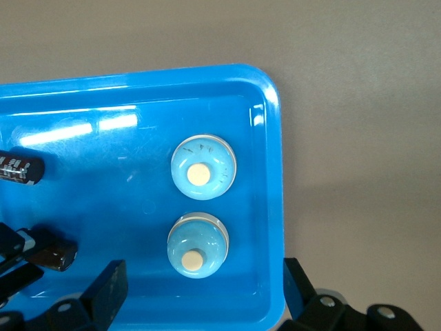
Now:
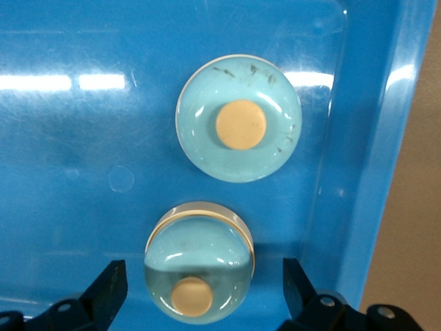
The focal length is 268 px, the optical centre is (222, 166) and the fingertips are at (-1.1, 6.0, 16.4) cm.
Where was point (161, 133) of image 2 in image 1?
[166, 179]
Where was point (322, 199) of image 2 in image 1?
[257, 199]
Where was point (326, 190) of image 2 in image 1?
[257, 194]
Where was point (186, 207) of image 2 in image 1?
[187, 216]
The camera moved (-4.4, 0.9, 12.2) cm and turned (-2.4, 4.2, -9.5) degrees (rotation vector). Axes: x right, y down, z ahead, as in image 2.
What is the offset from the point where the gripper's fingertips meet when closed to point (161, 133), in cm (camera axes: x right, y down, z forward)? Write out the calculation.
In image 1: (166, 179)
Lens distortion: small
Without the rotation = (166, 179) rotated by (2.4, -4.2, 9.5) degrees = (145, 157)
Disparity in y = 157 - 133 = 24 px
Pixels from centre = 157 - 166 = -9 px
Depth = (focal length × move down - pixels from centre × move ahead) / disparity = (268 × 0.9 - (-9) × 12.2) / 24 = (241.2 - (-109.8)) / 24 = 351 / 24 = 14.6 cm
Right of the camera = (x - centre x) × depth / focal length = (161 - 222) × 14.6 / 268 = -3.3 cm
Down from the camera = (y - centre y) × depth / focal length = (133 - 166) × 14.6 / 268 = -1.8 cm
From the fingertips = (right, down, depth) - fingertips = (-3.3, -1.8, 14.6) - (-1.1, 6.0, 16.4) = (-2.2, -7.8, -1.8) cm
Is that point where the fingertips would close? no
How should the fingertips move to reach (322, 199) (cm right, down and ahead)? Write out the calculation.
In image 1: (257, 199)
Lens distortion: small
Without the rotation = (257, 199) rotated by (2.4, -4.2, 9.5) degrees = (232, 191)
Disparity in x = 232 - 322 = -90 px
Pixels from centre = 232 - 222 = 10 px
Depth = (focal length × move right - pixels from centre × move ahead) / disparity = (268 × (-4.4) - 10 × 12.2) / (-90) = (-1179.2 - 122) / (-90) = -1301.2 / (-90) = 14.5 cm
Right of the camera = (x - centre x) × depth / focal length = (322 - 222) × 14.5 / 268 = 5.4 cm
Down from the camera = (y - centre y) × depth / focal length = (199 - 166) × 14.5 / 268 = 1.8 cm
From the fingertips = (right, down, depth) - fingertips = (5.4, 1.8, 14.5) - (-1.1, 6.0, 16.4) = (6.5, -4.2, -1.9) cm
Is that point where the fingertips would close? no
